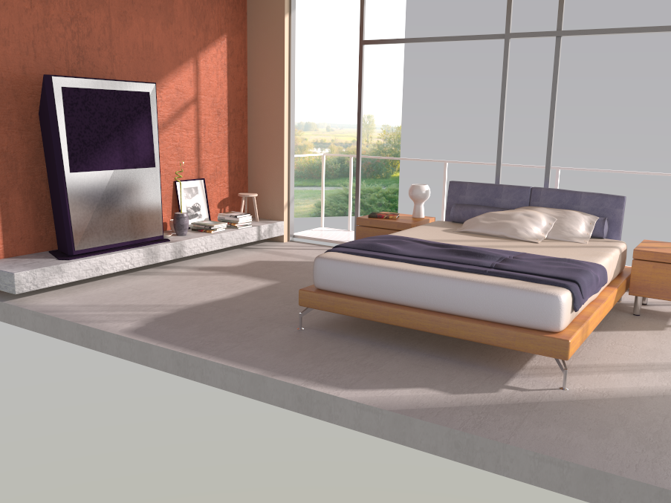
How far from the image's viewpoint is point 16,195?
19.3 feet

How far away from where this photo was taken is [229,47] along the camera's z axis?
7.89m

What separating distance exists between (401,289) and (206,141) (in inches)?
164

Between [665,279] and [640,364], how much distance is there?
1206mm

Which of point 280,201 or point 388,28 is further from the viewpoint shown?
point 388,28

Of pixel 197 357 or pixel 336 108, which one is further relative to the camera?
pixel 336 108

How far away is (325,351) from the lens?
176 inches

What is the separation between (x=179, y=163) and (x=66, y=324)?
9.42 ft

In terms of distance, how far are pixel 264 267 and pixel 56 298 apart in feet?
6.81

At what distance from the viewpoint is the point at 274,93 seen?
804 centimetres

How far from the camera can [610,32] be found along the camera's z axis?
5.99 metres

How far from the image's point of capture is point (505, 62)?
6.55 meters

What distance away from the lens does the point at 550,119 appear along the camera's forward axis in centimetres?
643

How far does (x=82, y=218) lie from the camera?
19.5ft

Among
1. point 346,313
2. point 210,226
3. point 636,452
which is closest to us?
point 636,452

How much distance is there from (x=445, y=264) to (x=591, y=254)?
1.36 metres

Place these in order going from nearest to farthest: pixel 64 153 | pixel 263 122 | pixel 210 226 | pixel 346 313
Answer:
1. pixel 346 313
2. pixel 64 153
3. pixel 210 226
4. pixel 263 122

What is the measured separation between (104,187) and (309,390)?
3.30 meters

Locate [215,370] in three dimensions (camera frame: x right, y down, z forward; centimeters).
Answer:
(-77, 76, 426)

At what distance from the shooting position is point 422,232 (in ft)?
19.3

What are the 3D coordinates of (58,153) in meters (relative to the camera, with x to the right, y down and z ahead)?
(-2.38, -0.84, 5.72)

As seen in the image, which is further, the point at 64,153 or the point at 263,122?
the point at 263,122

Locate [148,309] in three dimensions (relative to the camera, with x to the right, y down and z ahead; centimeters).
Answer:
(-151, 47, 536)
